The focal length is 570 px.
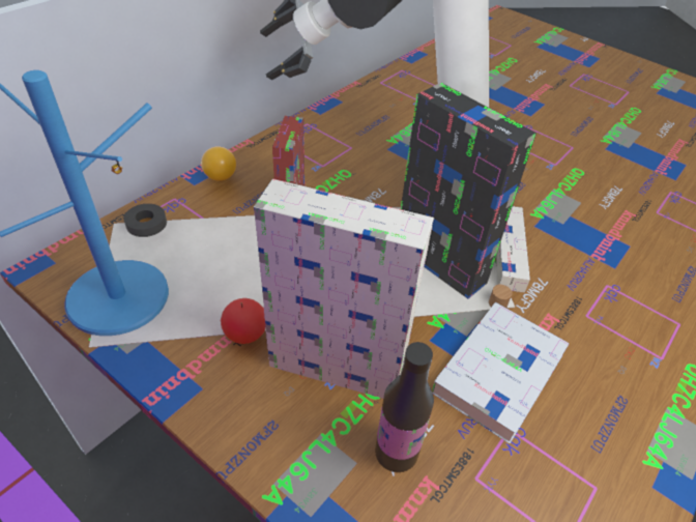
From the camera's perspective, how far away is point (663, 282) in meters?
1.014

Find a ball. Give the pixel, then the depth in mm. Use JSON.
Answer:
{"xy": [219, 164], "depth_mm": 1111}

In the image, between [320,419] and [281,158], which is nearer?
[320,419]

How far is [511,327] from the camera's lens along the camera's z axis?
2.906 feet

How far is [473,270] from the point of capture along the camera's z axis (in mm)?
917

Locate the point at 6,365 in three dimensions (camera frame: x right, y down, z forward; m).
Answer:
(-1.076, 0.329, 1.872)

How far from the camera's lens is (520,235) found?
1.032 metres

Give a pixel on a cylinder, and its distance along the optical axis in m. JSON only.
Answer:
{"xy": [500, 295], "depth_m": 0.931}

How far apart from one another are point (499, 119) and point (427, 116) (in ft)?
0.349

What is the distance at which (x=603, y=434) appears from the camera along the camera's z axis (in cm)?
79.8

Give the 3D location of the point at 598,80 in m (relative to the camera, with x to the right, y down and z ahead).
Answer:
(0.698, -0.504, 1.545)

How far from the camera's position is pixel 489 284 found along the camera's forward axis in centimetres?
99.2

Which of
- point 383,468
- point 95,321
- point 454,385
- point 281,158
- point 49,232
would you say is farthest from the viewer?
point 49,232

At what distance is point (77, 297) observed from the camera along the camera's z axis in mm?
918

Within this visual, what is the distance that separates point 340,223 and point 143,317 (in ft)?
1.412

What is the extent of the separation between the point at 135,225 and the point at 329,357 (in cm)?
46.6

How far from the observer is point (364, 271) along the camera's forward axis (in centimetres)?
65.2

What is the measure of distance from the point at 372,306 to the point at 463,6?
0.463m

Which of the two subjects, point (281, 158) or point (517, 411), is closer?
point (517, 411)

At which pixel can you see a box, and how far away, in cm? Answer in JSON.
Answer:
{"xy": [338, 284], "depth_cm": 68.1}
